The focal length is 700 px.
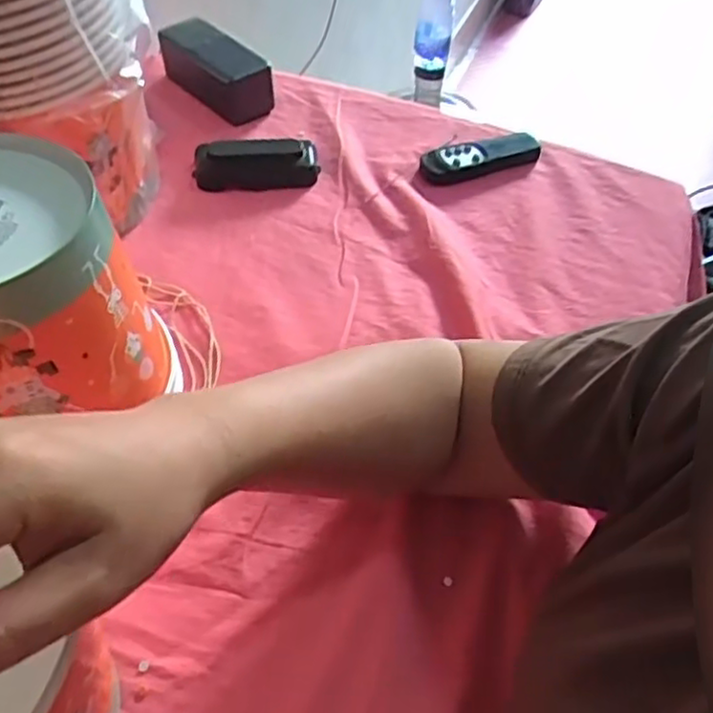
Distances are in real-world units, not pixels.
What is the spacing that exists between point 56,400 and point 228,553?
0.420 ft

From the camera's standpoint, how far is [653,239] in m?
0.602

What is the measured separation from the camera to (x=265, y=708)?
353 millimetres

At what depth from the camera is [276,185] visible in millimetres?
622

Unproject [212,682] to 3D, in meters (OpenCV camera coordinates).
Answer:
(-0.074, 0.168, 0.360)

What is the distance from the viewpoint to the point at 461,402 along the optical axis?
0.372 metres

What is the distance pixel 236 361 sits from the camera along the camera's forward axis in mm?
493

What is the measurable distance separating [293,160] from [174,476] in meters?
0.452

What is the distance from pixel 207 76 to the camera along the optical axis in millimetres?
652

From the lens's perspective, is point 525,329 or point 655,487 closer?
point 655,487

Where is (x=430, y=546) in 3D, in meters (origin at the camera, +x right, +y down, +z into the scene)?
(0.043, 0.111, 0.410)

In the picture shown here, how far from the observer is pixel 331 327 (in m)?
0.511

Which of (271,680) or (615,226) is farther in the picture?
(615,226)

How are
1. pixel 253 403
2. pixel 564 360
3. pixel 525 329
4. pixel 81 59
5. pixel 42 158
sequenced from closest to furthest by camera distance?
pixel 253 403 → pixel 564 360 → pixel 42 158 → pixel 81 59 → pixel 525 329

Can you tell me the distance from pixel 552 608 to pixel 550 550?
8.3 cm

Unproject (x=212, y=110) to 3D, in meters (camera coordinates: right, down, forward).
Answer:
(-0.142, -0.243, 0.694)

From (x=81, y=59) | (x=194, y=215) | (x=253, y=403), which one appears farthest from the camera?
(x=194, y=215)

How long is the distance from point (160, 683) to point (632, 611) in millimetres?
235

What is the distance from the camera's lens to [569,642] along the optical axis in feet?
0.981

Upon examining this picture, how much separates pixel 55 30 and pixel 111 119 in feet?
0.254

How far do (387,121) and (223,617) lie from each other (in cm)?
50.7

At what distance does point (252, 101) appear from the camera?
68.8 centimetres

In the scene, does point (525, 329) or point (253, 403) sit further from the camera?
point (525, 329)
